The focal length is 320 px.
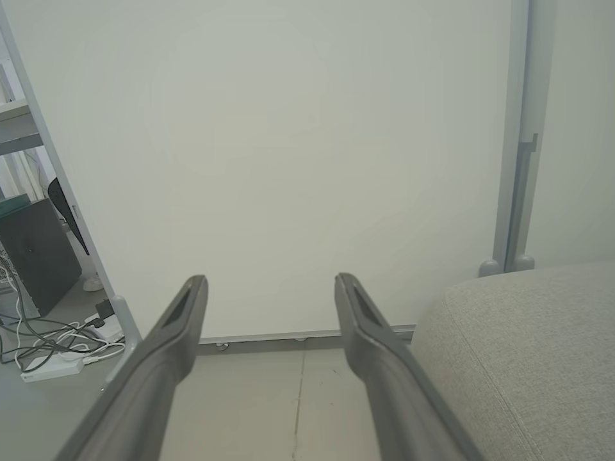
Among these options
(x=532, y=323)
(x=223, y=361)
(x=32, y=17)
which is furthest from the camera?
(x=223, y=361)

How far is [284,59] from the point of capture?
589 millimetres

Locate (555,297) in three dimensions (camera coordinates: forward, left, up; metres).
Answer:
(0.401, -0.286, -0.078)

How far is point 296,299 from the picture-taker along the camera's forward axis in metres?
0.797

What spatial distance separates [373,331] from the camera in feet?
0.285

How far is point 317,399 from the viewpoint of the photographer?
720mm

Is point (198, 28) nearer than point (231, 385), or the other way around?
point (198, 28)

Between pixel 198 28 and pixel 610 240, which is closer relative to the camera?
pixel 198 28

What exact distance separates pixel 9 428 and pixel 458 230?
1.194m

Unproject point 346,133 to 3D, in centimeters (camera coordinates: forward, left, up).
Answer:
(64.6, -7.5, 19.3)

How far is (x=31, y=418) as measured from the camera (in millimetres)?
722

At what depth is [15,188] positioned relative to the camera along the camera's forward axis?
1.779m

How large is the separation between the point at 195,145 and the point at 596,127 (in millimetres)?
773

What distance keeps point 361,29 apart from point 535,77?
32.7 centimetres

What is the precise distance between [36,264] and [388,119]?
1501 millimetres

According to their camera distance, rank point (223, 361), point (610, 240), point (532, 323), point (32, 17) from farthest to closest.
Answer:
point (223, 361)
point (610, 240)
point (32, 17)
point (532, 323)

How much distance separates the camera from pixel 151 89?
60.0cm

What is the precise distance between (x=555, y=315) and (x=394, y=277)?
406 millimetres

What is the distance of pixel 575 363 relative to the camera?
0.307 m

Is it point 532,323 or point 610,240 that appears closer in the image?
point 532,323

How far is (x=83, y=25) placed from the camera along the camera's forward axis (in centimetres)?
54.9

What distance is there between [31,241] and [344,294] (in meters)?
1.645

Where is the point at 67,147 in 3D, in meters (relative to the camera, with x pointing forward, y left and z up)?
(0.644, 0.539, 0.188)
